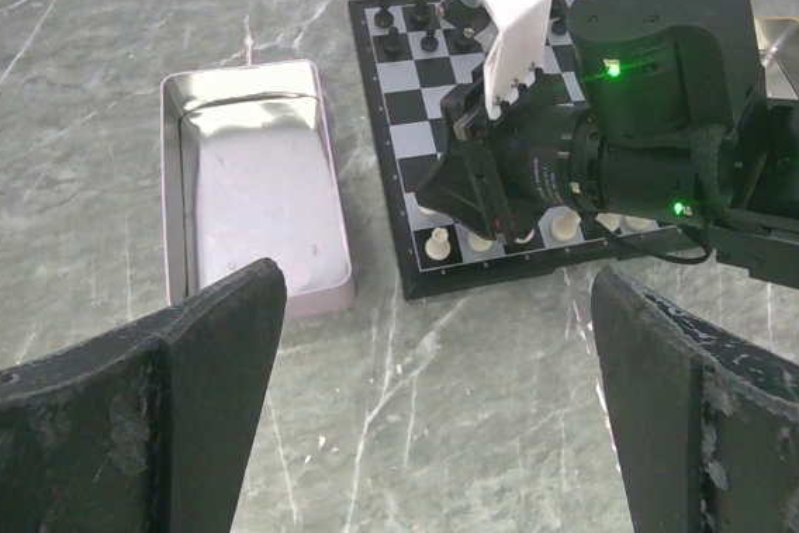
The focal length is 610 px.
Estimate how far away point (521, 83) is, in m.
0.34
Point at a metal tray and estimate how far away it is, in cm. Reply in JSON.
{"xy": [249, 184], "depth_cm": 47.0}
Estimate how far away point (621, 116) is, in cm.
26.9
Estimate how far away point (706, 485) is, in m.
0.08
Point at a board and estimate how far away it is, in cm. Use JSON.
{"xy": [415, 76], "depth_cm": 52.0}
